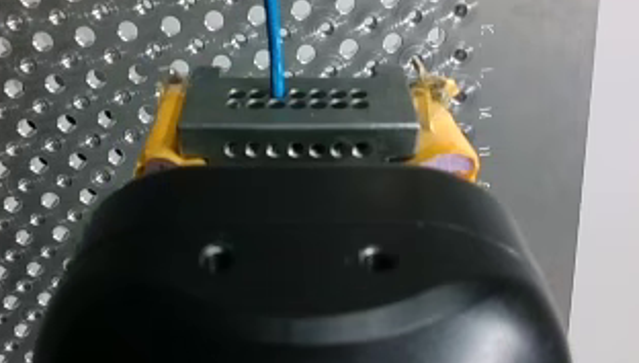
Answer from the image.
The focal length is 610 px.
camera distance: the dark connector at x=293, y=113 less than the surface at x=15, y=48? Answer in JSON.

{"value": true}

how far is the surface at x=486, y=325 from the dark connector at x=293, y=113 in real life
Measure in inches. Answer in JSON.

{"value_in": 2.3}

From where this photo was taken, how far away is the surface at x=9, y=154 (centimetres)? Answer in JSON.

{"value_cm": 30.0}

